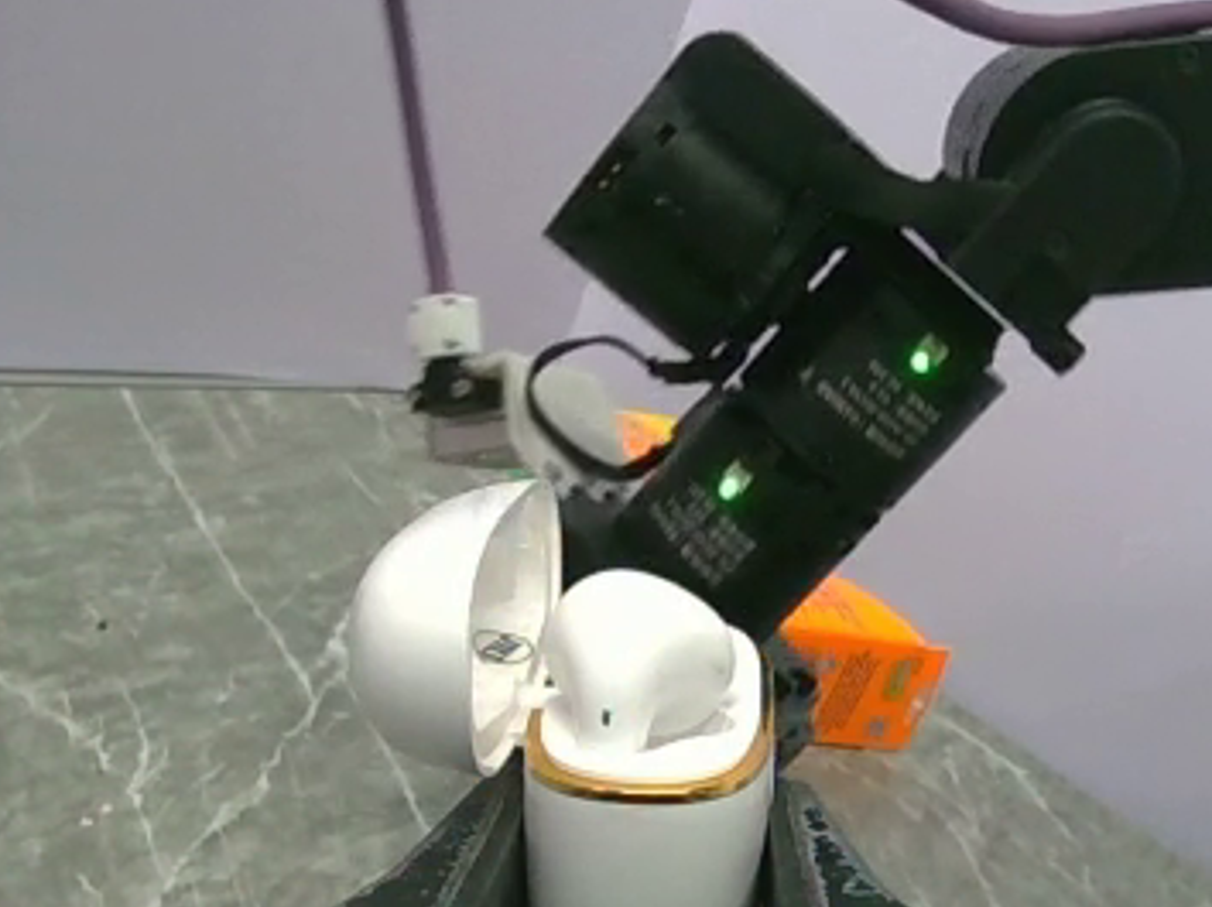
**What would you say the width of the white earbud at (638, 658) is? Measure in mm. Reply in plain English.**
The real-world width of the white earbud at (638, 658) is close to 17 millimetres.

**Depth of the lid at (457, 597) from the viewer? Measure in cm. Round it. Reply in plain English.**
In this image, the depth of the lid at (457, 597) is roughly 13 centimetres.

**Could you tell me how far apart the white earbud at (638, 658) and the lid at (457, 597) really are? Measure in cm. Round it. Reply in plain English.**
The 3D distance between the white earbud at (638, 658) and the lid at (457, 597) comes to 2 centimetres.

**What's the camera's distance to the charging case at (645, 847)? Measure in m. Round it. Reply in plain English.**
Relative to the camera, the charging case at (645, 847) sits at a depth of 0.11 metres.

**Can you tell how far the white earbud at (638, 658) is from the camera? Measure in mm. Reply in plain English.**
In camera coordinates, the white earbud at (638, 658) has a depth of 117 millimetres.

